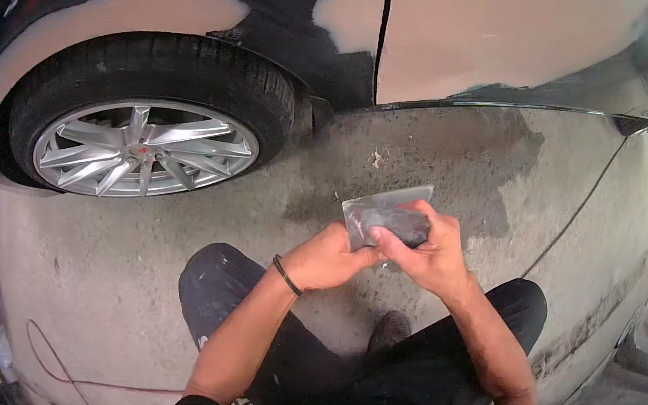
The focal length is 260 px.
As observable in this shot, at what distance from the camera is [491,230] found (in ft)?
2.407

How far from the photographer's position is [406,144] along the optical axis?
75.0cm

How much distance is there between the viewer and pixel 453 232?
263 mm

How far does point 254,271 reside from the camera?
0.394 metres

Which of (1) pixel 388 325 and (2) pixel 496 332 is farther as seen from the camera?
(1) pixel 388 325

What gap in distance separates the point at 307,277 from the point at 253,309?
0.079 meters

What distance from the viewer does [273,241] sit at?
0.697m

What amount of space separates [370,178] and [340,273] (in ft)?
1.516

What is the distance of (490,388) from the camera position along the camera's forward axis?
24.4 centimetres

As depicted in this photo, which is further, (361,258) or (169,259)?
(169,259)

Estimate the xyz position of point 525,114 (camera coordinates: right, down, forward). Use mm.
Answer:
(817, -377, 801)

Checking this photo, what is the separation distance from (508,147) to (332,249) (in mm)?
855

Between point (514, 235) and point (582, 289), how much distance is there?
0.658 m

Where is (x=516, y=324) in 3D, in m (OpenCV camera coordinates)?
(0.307, 0.200, 0.306)

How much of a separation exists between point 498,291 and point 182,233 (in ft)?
2.591

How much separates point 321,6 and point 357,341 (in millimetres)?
737

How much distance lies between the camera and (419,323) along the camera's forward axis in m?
0.670

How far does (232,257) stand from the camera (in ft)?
1.296

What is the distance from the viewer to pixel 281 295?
0.976 feet

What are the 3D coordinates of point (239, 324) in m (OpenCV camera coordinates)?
(-0.109, 0.149, 0.288)
